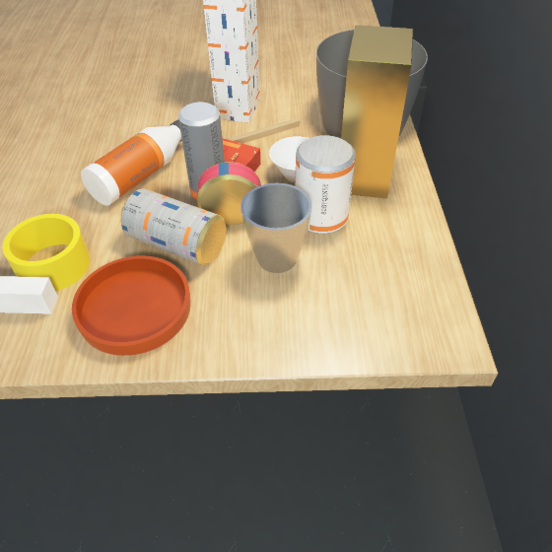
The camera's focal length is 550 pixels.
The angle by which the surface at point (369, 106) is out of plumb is 0 deg.
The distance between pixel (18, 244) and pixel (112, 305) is 151 millimeters.
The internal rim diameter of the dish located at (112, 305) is 126 millimeters.
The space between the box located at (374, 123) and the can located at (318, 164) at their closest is 19 millimeters.
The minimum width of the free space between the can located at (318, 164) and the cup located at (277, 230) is 21 millimeters.
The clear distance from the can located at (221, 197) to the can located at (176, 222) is 10 millimeters.
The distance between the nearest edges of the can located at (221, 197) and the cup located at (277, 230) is 30 millimeters.
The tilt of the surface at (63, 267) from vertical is 0 deg.
